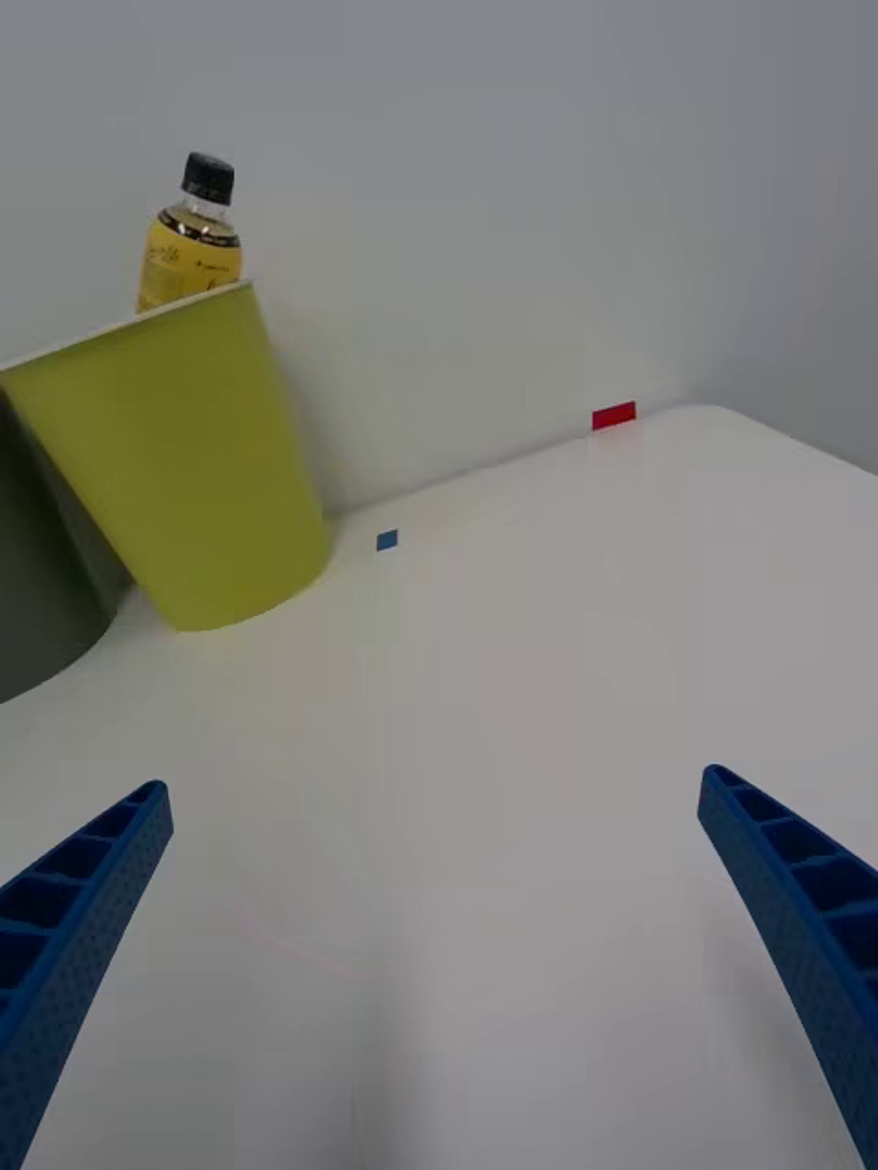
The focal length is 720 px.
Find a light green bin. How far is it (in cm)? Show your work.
Location: (174, 459)
Edges: (122, 327), (224, 623)
Size in the image = sqrt((224 - 122)^2 + (623 - 327)^2) = 313 px
True size ≈ 22.8 cm
Distance = focal length * true size / size in the image = 720 * 22.8 / 313 = 52.4 cm
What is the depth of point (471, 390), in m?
0.682
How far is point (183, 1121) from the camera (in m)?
0.230
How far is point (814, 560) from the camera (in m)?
0.399
